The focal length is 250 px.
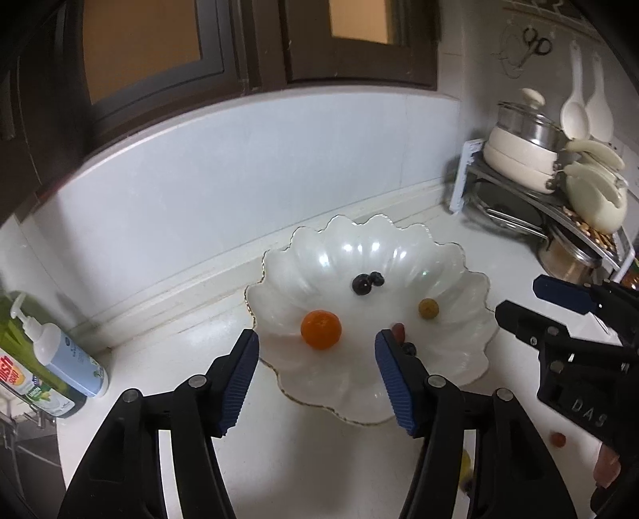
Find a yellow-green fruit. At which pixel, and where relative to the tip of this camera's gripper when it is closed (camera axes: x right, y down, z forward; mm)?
[427,308], offset (135, 11, 145)

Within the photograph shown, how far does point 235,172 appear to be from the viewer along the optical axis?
0.262 m

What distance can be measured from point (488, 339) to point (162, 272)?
397 millimetres

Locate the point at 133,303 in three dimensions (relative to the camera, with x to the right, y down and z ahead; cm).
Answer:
(-26.2, 4.7, 27.8)

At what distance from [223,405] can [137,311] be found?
0.310 m

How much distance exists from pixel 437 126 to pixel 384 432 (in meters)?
0.493

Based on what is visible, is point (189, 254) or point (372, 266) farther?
point (372, 266)

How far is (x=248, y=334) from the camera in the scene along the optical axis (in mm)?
107

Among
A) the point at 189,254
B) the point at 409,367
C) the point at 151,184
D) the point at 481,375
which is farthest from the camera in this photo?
the point at 189,254

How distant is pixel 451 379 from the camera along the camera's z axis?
0.192 m

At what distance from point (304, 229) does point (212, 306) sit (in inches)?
6.77

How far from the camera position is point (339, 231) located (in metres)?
0.345

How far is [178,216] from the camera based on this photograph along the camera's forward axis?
0.255m

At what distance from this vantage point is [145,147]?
0.608 feet

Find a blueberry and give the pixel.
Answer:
(409,349)

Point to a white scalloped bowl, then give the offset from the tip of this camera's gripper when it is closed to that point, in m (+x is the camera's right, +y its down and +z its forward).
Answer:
[359,419], offset (0.032, 0.078, 0.028)

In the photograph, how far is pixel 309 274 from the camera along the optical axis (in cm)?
33.0

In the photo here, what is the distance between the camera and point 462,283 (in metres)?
0.270

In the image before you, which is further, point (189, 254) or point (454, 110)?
point (454, 110)

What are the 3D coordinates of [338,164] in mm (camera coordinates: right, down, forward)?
(30, -152, 328)

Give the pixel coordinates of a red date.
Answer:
[398,331]
